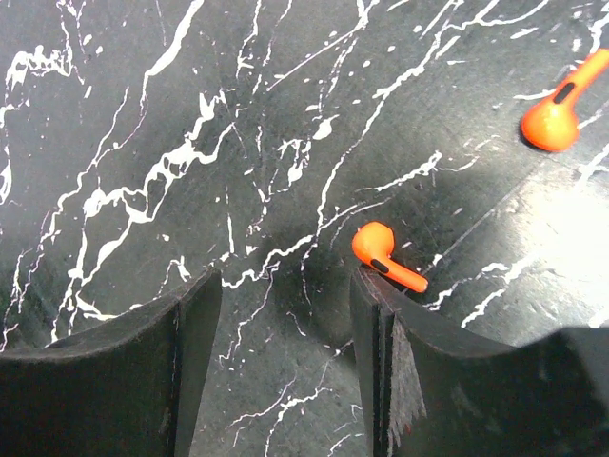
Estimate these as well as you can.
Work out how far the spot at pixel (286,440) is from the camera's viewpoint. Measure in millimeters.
179 millimeters

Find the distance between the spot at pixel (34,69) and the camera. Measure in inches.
9.1 inches

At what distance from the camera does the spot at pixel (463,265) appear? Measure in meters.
0.140 meters

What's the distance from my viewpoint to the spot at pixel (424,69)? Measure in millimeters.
139 millimeters

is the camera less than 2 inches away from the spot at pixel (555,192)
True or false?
false

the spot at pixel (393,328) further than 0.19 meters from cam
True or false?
false

